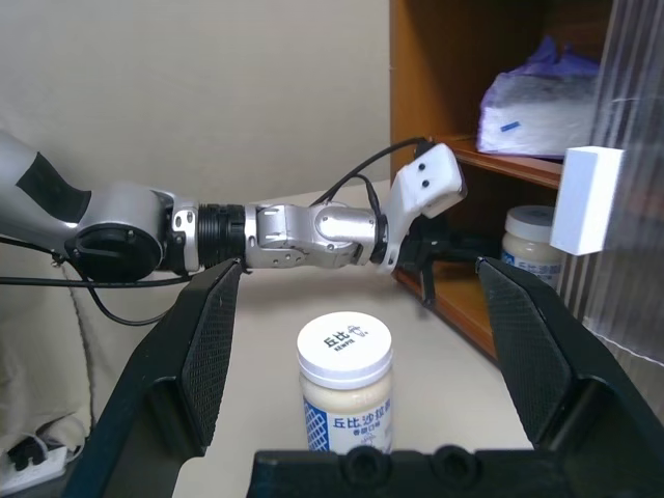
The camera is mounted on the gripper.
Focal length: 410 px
Verify: the spot at pixel <551, 297> has smaller depth from the camera than the spot at pixel <374, 375>. -> yes
Give me the difference in range between the spot at pixel <49, 99> and the spot at pixel <450, 363>, the first being farther. A rough figure will do. -> 464 mm
How far does the camera sit from the spot at pixel <169, 117>? A rough figure will do. -> 879 mm
Work out how far the spot at pixel <64, 106> is from the camera's viewpoint. A rough figure will do. -> 823 mm
Straight-line distance, the spot at pixel <64, 106> to the spot at pixel <450, 363>? A rough figure will do. -> 885 mm
Depth to the spot at pixel <316, 364>, please. A rough figure will do. -> 219 mm
